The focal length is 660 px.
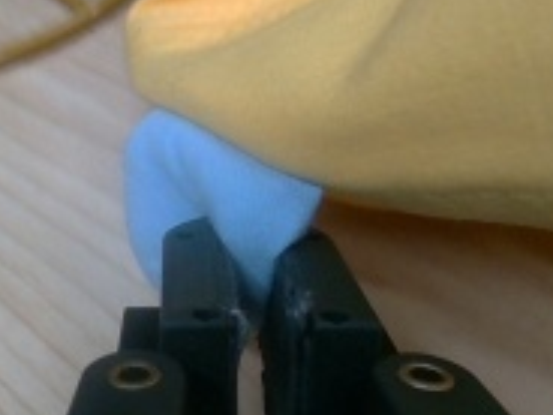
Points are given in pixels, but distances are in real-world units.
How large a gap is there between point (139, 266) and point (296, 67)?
6.9 cm

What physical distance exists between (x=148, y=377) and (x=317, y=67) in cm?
4.9

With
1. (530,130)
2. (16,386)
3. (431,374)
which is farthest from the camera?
(16,386)

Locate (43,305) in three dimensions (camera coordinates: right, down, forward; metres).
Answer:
(-0.051, 0.021, 0.137)

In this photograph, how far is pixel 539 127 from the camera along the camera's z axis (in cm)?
9.9

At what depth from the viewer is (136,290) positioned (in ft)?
0.459

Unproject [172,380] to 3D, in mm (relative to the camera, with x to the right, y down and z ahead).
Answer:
(-11, 19, 70)

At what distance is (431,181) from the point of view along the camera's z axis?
11.0 cm

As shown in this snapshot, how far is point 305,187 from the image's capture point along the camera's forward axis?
0.318ft

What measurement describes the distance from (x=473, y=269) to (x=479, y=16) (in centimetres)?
6.9

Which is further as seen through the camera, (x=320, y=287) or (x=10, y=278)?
(x=10, y=278)

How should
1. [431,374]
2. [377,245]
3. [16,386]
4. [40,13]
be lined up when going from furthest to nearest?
[40,13]
[377,245]
[16,386]
[431,374]

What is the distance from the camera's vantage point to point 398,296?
5.65 inches

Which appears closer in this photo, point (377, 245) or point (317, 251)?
point (317, 251)

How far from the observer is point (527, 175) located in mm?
104

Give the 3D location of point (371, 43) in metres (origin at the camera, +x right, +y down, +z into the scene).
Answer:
(0.013, -0.023, 0.098)

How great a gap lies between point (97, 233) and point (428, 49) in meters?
0.085

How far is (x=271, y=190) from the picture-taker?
0.319ft

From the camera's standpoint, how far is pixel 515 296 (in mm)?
145

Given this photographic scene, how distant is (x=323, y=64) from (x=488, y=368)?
7.4 cm

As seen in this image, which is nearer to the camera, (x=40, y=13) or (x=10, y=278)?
(x=10, y=278)

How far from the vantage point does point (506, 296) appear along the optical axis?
0.145 metres

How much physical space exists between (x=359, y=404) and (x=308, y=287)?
0.016m
